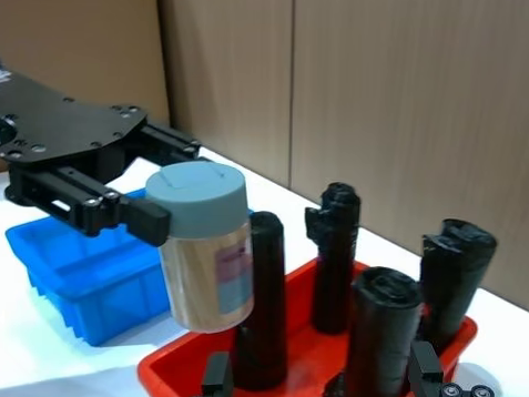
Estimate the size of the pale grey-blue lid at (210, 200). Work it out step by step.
Real size ≈ 4.4 cm
Endpoints: (151, 200), (246, 200)
Size in the image = 246 - 151 = 95 px
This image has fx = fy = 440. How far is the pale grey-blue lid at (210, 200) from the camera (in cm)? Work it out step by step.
Distance = focal length * real size / size in the image = 440 * 4.4 / 95 = 20.4 cm
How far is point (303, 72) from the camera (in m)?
0.680
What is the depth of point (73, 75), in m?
0.838
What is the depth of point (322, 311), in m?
0.454
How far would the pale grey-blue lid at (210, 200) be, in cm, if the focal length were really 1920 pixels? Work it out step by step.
Distance = focal length * real size / size in the image = 1920 * 4.4 / 95 = 88.9 cm
